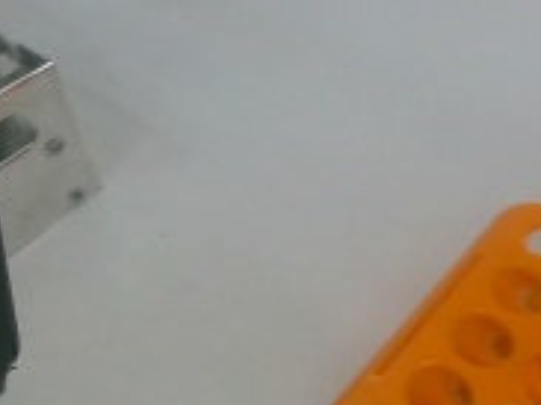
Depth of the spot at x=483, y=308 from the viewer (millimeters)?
190
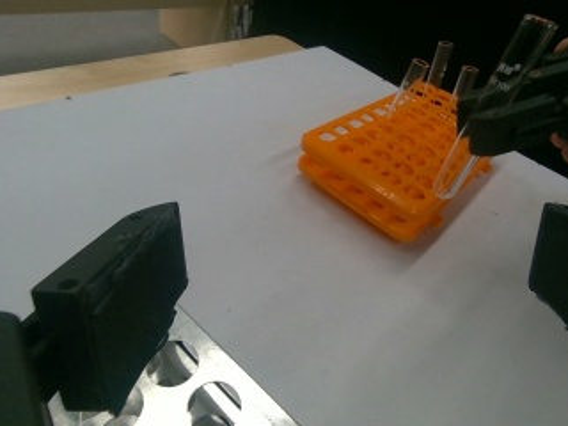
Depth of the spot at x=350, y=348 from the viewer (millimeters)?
246
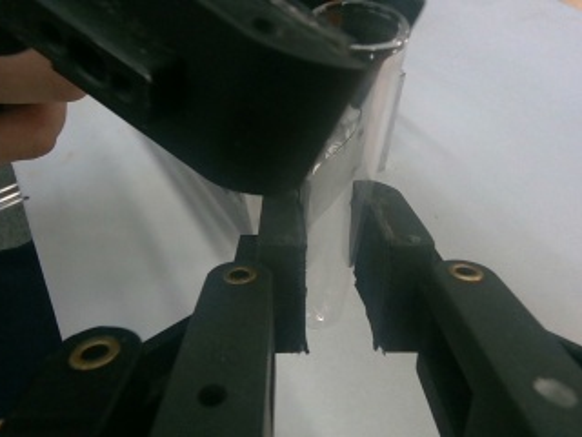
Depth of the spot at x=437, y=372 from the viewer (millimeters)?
73
